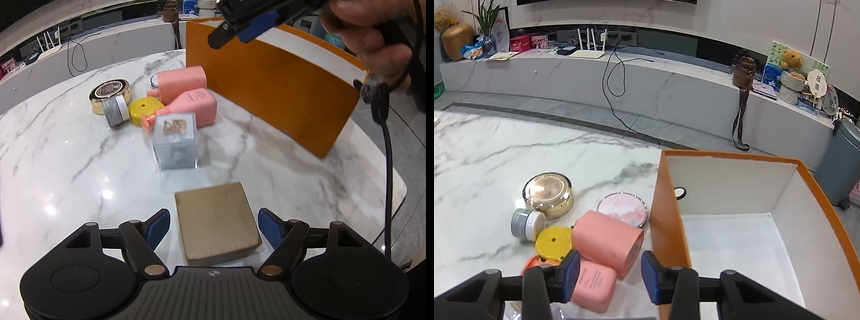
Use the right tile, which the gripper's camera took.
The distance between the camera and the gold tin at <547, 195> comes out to 34 centimeters.
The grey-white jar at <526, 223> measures 4 centimeters across.
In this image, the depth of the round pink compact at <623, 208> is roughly 35 centimeters.
